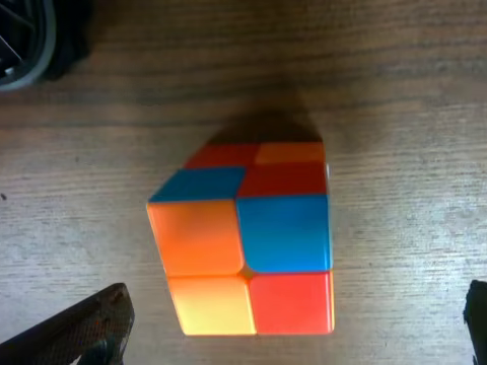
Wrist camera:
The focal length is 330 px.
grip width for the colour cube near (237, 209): 4.9 cm
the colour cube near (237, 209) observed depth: 8.8 cm
